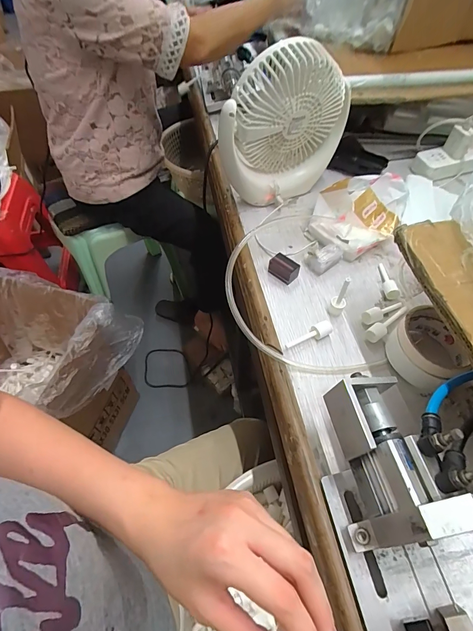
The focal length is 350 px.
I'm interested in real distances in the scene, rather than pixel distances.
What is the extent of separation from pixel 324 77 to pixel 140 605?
0.600 m

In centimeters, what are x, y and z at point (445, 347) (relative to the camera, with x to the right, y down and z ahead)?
(25.6, 3.9, 42.4)

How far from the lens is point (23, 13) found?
59.6 centimetres

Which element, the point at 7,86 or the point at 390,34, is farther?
the point at 7,86

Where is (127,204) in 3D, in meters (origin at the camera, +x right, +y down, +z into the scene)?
(-0.274, -0.278, 0.871)

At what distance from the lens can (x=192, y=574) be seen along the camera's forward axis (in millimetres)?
204

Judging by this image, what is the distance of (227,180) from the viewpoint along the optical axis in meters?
0.598

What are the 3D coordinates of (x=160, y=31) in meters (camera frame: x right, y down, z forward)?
(-0.130, -0.486, 0.592)

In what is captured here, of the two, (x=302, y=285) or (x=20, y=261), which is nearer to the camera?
(x=302, y=285)

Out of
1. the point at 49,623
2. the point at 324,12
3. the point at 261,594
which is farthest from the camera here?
the point at 324,12

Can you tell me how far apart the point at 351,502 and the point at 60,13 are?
85.5cm

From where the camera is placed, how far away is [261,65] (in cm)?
43.6

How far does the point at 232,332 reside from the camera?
1.034 meters

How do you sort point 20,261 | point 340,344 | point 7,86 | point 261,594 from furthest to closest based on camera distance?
1. point 7,86
2. point 20,261
3. point 340,344
4. point 261,594

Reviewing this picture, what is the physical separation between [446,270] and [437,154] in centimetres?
42.5

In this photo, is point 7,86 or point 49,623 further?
point 7,86

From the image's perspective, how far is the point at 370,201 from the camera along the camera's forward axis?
515 millimetres

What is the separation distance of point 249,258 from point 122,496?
1.102ft

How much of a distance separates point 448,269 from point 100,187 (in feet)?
2.604

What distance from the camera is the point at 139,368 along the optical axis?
1206 mm

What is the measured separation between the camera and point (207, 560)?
20.0cm

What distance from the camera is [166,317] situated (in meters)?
1.343

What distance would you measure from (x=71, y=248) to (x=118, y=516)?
0.945m
